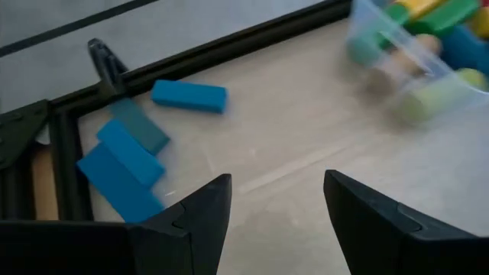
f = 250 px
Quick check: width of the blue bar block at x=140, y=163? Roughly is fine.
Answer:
2 centimeters
